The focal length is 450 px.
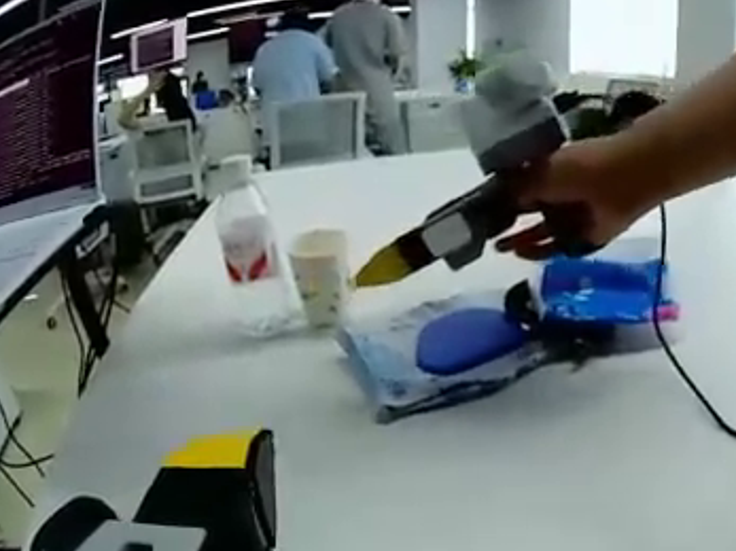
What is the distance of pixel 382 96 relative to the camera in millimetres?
2696

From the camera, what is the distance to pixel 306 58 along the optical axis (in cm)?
234.2

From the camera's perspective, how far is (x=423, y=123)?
3238mm

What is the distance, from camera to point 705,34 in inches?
83.19

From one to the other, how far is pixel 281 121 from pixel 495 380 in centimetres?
181.5

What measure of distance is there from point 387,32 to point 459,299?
2.60 m

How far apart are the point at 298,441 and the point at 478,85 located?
0.28 metres

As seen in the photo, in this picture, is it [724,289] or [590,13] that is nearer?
[724,289]

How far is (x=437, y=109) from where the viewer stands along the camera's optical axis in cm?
322.4

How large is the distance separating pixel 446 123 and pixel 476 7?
4.06m

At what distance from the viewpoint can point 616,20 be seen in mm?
3128

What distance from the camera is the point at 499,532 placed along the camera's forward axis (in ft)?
0.74

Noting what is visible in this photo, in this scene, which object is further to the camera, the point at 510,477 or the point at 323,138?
the point at 323,138

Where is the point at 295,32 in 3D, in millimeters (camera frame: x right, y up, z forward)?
(-501, 1363, 2333)

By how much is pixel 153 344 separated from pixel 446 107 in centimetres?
318.0

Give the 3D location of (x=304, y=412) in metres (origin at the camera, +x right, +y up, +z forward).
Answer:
(-0.055, -0.108, 0.351)

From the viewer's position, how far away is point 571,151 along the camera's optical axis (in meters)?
0.26

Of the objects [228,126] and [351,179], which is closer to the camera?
[351,179]

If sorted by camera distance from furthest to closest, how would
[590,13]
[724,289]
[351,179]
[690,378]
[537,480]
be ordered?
[590,13] → [351,179] → [724,289] → [690,378] → [537,480]

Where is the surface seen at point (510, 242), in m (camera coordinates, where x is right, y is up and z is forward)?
(0.111, 0.026, 0.341)

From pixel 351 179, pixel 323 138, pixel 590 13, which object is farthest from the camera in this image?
pixel 590 13

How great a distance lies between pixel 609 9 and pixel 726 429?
4.32 m

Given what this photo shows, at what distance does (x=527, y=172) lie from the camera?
0.910 feet
